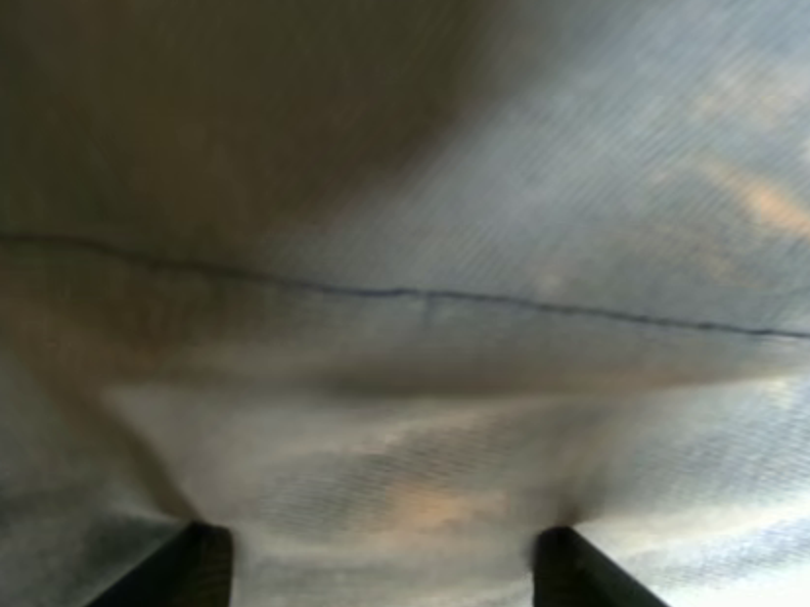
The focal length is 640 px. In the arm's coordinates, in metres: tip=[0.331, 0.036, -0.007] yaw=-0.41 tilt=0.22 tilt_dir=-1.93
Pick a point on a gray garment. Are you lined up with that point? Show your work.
Gray garment: pixel (409, 263)
Spot straight below the gripper: (382, 549)
Offset right in the image: about 0.003 m
Offset up in the image: about 0.050 m
Image right, in the arm's axes = (cos(yaw), sin(yaw)) = (cos(-0.41), sin(-0.41)) = (0.917, -0.399)
Image up, in the arm's axes = (-sin(yaw), cos(yaw)) = (0.399, 0.917)
Move = offset right * image right + offset up * image up = 0.003 * (0.917, -0.399) + 0.050 * (0.399, 0.917) = (0.023, 0.045) m
New position = tip + move = (0.331, 0.036) + (0.023, 0.045) = (0.354, 0.081) m
Distance to move = sqrt(0.023^2 + 0.045^2) = 0.051 m
Lined up (within 0.02 m)? 0.051 >= 0.02, so no
